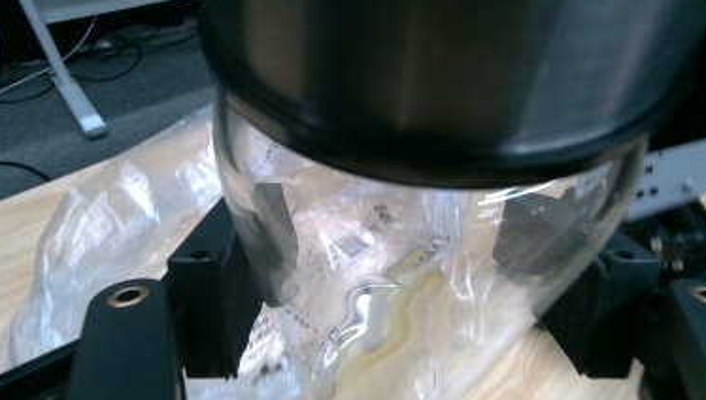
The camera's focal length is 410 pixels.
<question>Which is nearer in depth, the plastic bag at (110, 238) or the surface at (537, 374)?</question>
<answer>the plastic bag at (110, 238)</answer>
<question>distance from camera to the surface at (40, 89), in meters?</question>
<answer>1.518 meters</answer>
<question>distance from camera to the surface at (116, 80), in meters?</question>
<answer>1.604 meters</answer>
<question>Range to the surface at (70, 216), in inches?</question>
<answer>9.3 inches</answer>
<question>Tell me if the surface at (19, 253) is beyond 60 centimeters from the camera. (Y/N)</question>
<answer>N</answer>
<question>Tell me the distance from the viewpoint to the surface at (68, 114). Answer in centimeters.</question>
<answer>143.3 centimeters</answer>
